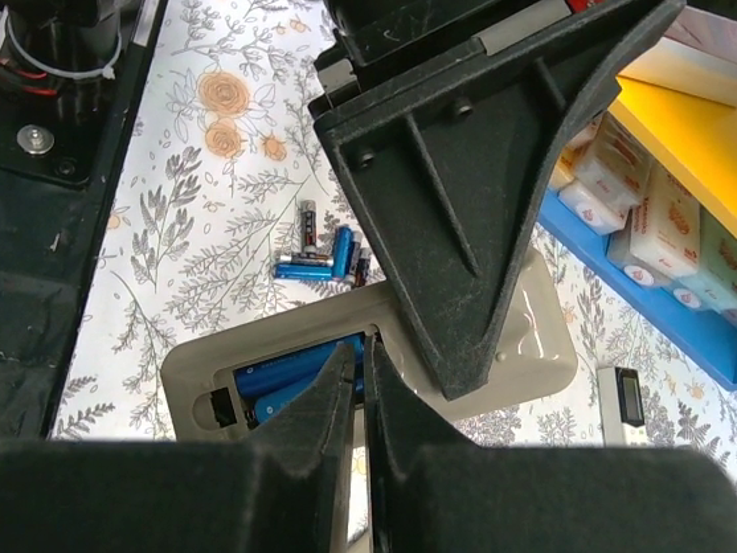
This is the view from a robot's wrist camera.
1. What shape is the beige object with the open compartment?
It is a long rectangle with rounded corners.
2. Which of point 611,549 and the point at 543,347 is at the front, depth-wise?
point 611,549
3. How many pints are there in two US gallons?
16 pints
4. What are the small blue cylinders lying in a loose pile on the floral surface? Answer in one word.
Batteries
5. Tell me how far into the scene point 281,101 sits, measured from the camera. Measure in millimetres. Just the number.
424
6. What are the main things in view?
batteries, a beige device, a small device with a screen, a blue bin of packages, a black gripper
